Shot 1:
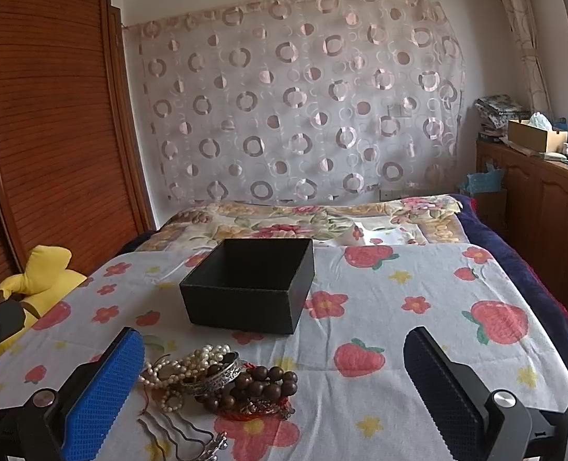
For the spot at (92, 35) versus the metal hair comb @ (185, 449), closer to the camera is the metal hair comb @ (185, 449).
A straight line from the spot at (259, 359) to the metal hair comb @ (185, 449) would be 11.7 centimeters long.
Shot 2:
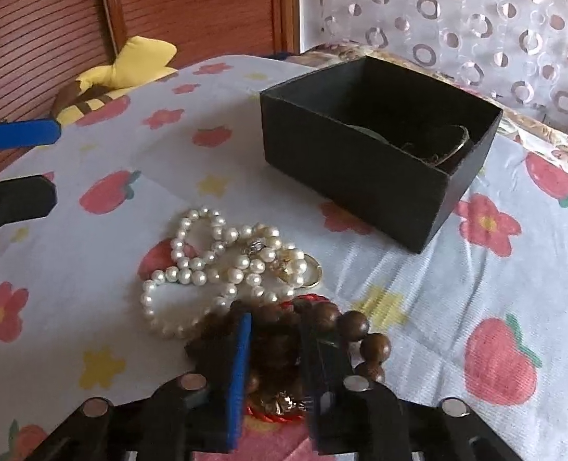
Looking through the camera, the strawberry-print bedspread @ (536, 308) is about 13.5 centimeters away.
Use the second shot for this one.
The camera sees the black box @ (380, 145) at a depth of 14.3 centimeters.
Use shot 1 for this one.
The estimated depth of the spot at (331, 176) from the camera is 214.5 centimeters.
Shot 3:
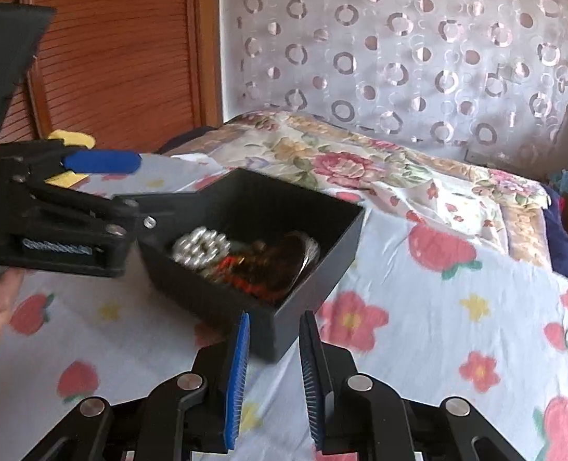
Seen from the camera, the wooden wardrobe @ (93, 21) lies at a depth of 67.4 centimeters.
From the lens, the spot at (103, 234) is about 10.8 centimeters away.
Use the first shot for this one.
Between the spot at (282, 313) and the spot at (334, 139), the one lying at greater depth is the spot at (334, 139).
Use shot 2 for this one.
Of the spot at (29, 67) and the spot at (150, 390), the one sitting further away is the spot at (29, 67).
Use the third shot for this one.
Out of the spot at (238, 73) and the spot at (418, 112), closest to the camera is the spot at (418, 112).
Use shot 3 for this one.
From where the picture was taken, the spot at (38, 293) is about 22.7 centimeters away.
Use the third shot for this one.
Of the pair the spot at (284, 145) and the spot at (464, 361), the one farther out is the spot at (284, 145).
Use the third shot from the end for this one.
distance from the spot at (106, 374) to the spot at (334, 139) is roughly 211.1 centimeters
